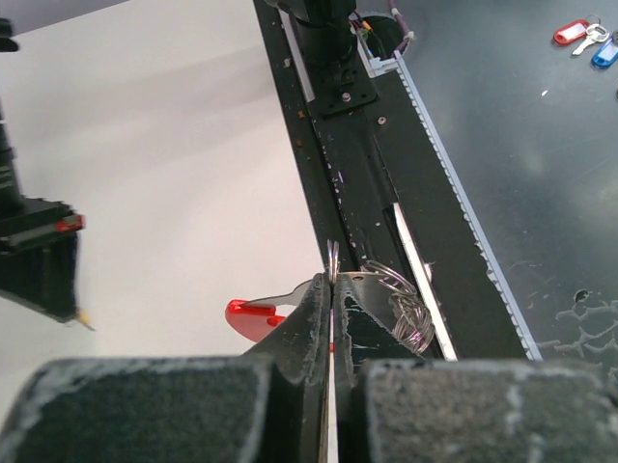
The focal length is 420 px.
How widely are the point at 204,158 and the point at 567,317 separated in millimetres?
426

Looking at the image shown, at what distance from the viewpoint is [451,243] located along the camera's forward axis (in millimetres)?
404

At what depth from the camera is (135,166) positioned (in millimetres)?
530

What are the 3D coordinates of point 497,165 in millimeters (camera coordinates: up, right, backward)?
(71, 201, -429)

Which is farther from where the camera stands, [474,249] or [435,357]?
[474,249]

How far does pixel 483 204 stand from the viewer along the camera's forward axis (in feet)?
1.360

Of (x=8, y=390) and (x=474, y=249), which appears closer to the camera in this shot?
(x=474, y=249)

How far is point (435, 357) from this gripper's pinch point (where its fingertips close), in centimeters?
26.2

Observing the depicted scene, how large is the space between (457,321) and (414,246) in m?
0.084

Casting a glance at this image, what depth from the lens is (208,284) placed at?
44.5 cm

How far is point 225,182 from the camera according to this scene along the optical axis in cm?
49.4

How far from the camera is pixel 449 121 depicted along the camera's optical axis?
0.463 meters

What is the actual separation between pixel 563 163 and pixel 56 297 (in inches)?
19.03

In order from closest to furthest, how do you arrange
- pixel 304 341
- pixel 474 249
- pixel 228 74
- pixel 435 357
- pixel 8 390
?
pixel 304 341, pixel 435 357, pixel 474 249, pixel 8 390, pixel 228 74

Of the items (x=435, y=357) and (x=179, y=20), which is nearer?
(x=435, y=357)

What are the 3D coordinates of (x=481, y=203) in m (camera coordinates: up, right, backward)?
(0.029, 0.178, -0.416)

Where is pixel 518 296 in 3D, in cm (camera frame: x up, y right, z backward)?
(-6.1, 19.4, -37.1)

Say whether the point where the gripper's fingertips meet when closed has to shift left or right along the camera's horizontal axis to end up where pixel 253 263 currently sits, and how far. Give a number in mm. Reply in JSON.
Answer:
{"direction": "left", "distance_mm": 67}

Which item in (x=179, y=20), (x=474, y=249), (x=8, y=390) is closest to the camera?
(x=474, y=249)

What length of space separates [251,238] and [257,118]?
0.539 feet

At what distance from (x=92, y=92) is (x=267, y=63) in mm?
253

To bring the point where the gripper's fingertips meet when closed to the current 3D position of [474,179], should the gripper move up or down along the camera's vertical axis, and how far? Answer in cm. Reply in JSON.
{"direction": "up", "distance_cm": 7.3}

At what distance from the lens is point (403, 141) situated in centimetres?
46.3

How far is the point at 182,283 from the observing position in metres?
0.451

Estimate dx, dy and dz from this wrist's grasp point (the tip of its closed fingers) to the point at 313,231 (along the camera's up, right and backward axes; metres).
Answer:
(0.019, -0.004, -0.298)

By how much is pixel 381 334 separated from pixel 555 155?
0.423 meters

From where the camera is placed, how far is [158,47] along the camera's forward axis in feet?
2.005
